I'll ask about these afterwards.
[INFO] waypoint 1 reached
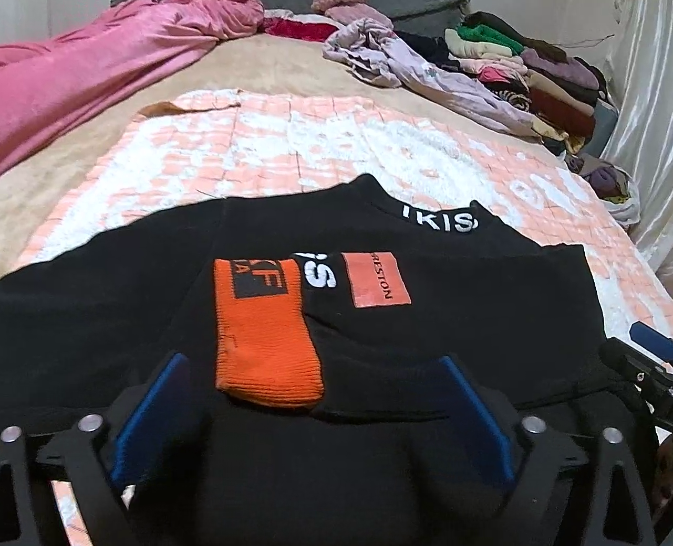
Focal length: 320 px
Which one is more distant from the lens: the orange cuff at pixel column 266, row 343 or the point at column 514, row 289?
It would be the point at column 514, row 289.
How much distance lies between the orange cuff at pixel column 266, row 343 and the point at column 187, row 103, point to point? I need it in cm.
I'd say 42.4 centimeters.
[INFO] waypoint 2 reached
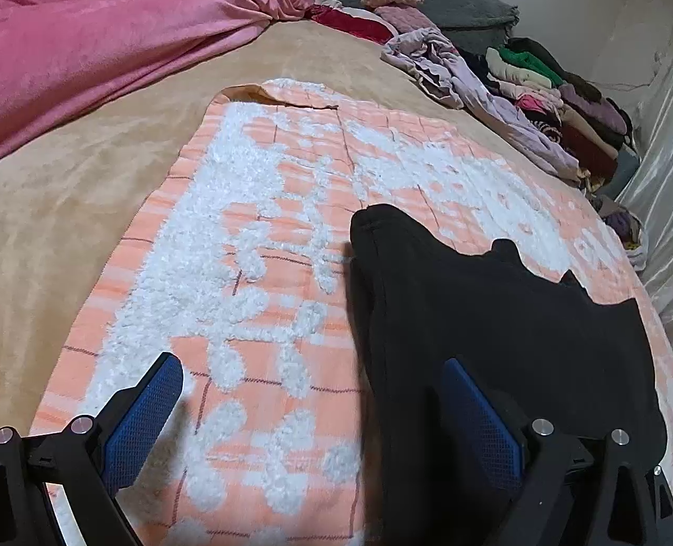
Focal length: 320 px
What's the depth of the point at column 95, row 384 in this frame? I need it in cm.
The camera is 11.2 centimeters from the point at column 95, row 384.
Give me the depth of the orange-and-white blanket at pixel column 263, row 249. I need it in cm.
Estimated at 19.5 centimeters.
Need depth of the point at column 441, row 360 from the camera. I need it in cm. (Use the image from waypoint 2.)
About 15.5 centimeters from the camera.
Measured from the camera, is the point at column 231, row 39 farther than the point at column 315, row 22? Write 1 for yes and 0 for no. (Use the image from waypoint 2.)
0
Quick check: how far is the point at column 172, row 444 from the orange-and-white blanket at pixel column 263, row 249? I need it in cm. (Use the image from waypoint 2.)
Close to 12.4 centimeters.
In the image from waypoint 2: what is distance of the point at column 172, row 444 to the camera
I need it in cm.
I'd say 11.2 centimeters.
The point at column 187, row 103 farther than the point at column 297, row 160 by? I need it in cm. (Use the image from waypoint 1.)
6.1 centimeters, approximately.
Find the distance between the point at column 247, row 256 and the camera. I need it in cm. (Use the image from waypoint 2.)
Roughly 18.7 centimeters from the viewpoint.
